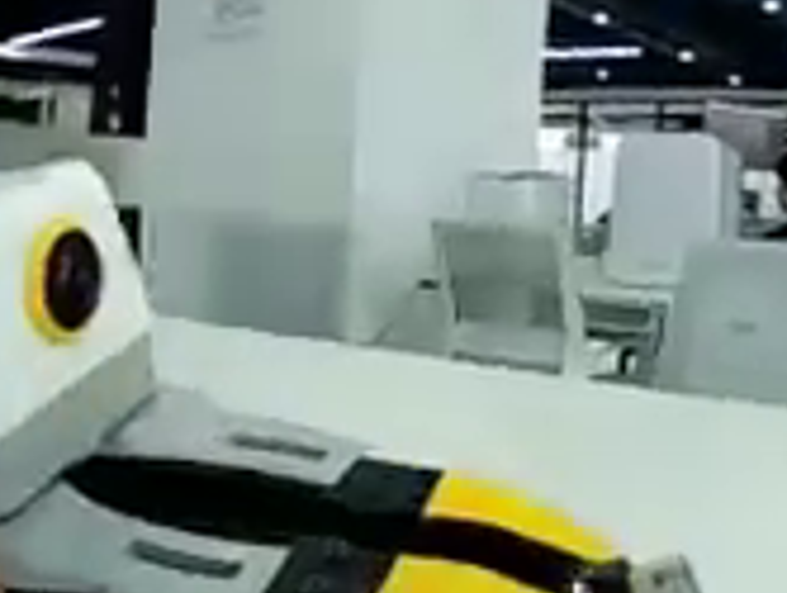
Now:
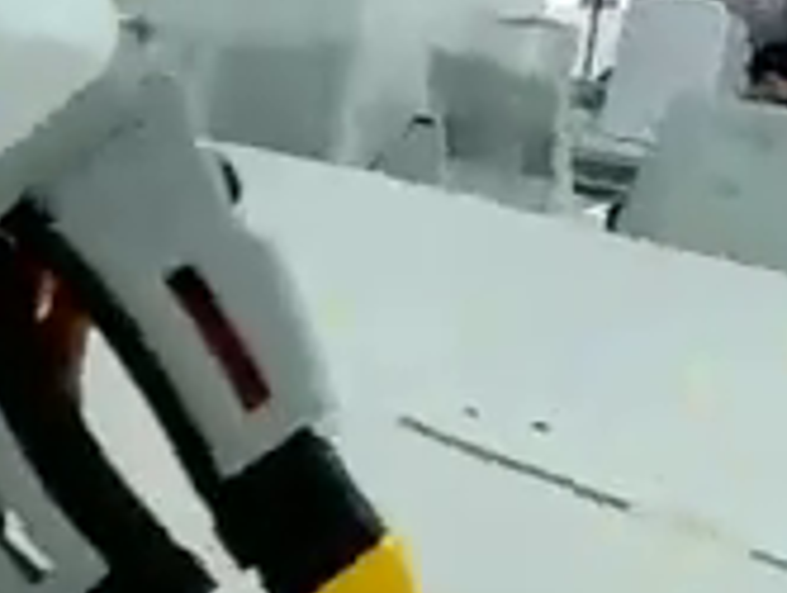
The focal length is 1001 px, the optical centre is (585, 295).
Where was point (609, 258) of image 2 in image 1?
[651, 418]
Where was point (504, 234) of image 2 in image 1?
[541, 407]
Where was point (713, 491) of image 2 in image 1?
out of view
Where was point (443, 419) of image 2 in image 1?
out of view
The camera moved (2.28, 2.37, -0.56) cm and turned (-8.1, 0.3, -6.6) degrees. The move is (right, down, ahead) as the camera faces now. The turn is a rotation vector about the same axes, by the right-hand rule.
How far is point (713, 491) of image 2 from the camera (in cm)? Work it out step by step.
Match in image 1: out of view, so can't triangulate
Depth by eye ~ 41.9 cm
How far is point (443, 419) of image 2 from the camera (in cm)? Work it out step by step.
Match in image 1: out of view, so can't triangulate
Depth by eye ~ 44.3 cm
